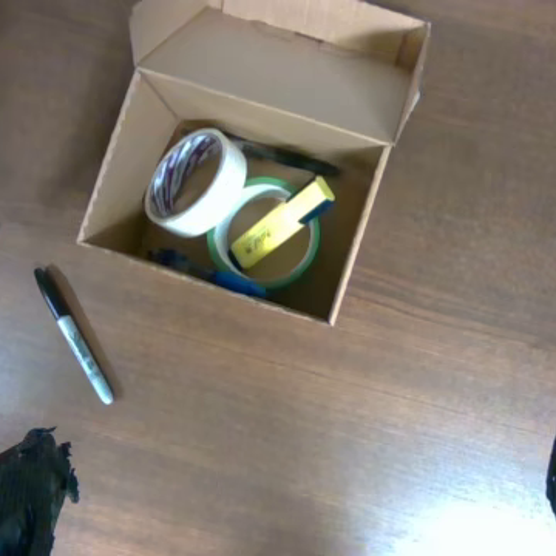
Which direction, left or right, aligns the end effector with the pale tape roll @ (207,144)?
Answer:
left
Could you tell me the side and height adjustment to line the gripper up with the tan-brown cardboard box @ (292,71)?
Answer:
left 17 millimetres; up 55 millimetres
With respect to the gripper, is the pen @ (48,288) located on the left or on the right?
Answer:
left
